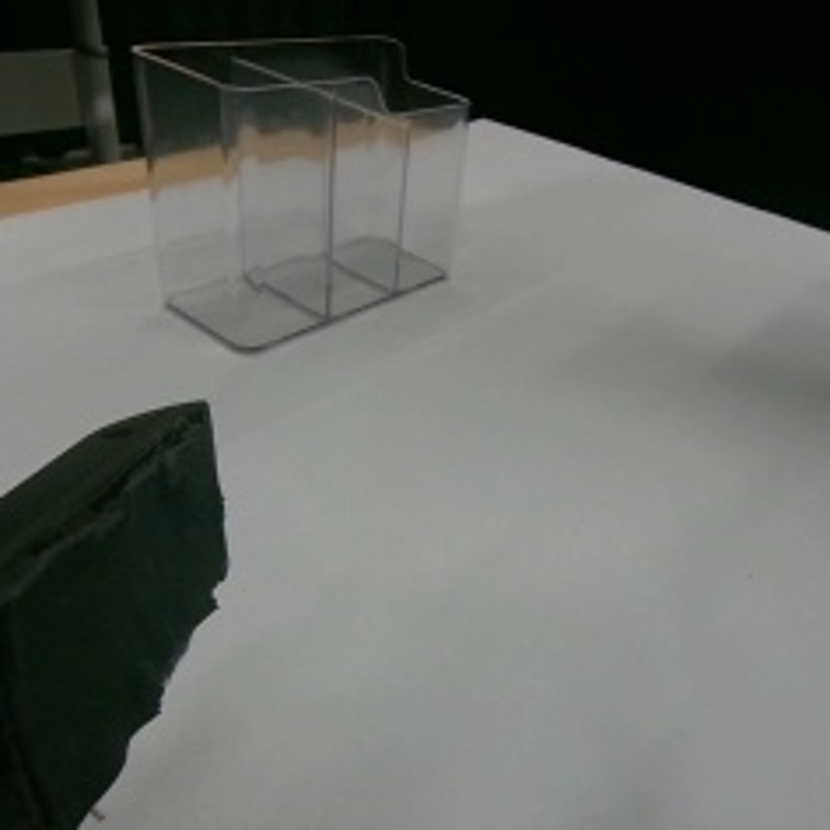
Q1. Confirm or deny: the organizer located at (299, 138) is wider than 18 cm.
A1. No

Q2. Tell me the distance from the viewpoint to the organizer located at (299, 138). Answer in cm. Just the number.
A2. 27.3

